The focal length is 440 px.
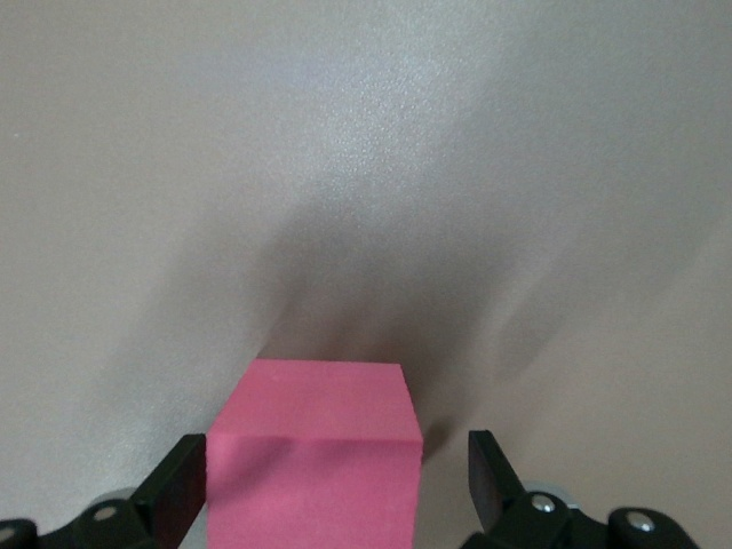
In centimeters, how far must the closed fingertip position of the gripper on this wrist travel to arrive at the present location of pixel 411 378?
3.6

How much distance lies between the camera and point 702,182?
0.556 feet

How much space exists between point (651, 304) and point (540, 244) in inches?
2.07

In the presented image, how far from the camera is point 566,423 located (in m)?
0.182

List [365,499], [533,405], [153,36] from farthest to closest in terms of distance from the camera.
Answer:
[533,405] > [153,36] > [365,499]

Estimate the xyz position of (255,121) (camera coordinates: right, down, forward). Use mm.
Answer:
(-41, -57, 162)

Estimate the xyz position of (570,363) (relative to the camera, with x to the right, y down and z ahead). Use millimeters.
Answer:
(82, 35, 178)

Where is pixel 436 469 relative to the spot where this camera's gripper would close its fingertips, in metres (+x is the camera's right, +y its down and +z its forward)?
(0.039, 0.021, 0.020)

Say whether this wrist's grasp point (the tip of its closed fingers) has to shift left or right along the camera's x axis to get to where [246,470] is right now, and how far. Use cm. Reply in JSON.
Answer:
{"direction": "left", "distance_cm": 2.2}

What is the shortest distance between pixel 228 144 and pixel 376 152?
2.16 inches

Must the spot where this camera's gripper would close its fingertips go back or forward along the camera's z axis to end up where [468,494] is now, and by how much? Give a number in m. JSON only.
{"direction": "forward", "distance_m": 0.022}

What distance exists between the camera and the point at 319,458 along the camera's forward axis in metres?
0.118

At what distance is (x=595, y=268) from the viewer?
17.3cm

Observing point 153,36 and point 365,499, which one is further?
point 153,36

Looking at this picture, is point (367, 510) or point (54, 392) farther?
point (54, 392)

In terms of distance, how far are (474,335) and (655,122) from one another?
106 mm

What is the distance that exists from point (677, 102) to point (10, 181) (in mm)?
251

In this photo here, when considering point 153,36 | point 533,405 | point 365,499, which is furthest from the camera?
point 533,405

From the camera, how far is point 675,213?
171 millimetres

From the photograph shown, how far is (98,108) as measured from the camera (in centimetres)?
16.0

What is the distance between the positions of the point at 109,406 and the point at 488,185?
0.173m

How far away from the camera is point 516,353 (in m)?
0.177

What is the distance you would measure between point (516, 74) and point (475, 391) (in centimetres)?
12.3

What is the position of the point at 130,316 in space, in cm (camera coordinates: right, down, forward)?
(-9.2, 1.6, 17.1)

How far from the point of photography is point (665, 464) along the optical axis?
0.186 meters

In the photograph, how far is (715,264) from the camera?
0.174 m

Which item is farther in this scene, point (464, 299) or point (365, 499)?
point (464, 299)
